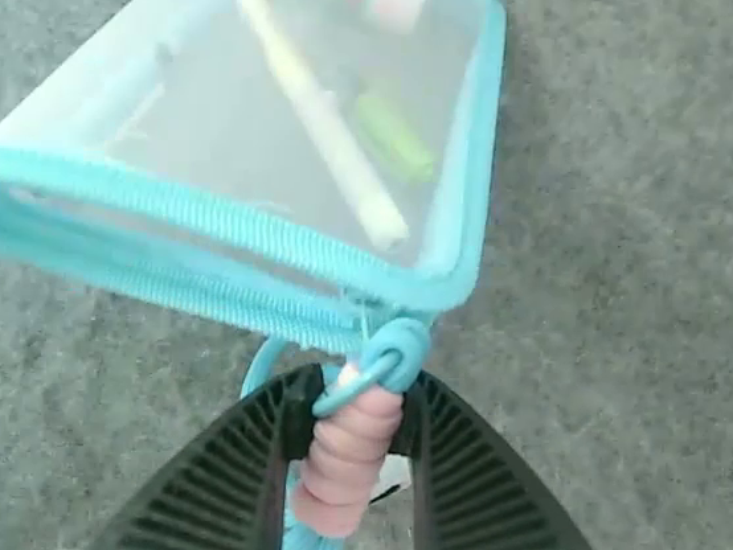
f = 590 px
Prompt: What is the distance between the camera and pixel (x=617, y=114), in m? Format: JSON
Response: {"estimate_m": 0.287}

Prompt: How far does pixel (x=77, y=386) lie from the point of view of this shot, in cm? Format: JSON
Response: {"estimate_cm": 27.4}

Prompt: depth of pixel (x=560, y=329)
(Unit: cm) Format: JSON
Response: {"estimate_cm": 28.1}

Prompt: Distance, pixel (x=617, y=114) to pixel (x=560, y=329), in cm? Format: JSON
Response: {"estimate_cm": 10.8}

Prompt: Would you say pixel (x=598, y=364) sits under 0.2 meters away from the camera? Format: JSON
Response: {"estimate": false}

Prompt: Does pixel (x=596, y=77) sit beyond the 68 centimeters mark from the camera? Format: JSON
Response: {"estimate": false}

